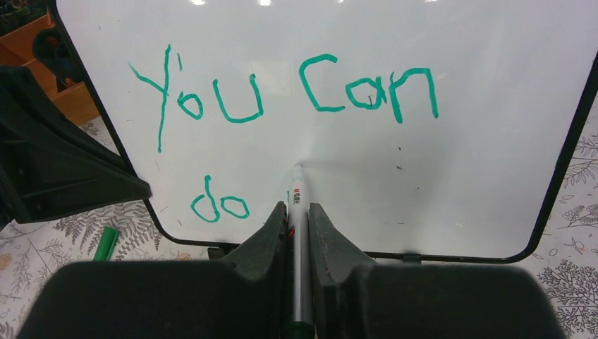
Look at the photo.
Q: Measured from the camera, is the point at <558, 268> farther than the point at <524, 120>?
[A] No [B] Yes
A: B
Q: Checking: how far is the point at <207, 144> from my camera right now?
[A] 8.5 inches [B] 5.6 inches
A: A
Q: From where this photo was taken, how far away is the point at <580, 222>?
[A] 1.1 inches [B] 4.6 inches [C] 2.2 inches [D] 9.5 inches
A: D
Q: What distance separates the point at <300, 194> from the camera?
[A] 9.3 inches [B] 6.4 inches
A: B
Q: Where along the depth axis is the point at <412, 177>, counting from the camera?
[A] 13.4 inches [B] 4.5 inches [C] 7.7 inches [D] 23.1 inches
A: C
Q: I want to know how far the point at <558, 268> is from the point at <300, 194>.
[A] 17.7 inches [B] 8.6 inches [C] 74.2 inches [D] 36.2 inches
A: B
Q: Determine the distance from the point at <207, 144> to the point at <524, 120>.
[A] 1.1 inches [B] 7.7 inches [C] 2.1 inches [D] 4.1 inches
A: B
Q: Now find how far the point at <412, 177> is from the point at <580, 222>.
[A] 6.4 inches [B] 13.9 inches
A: A
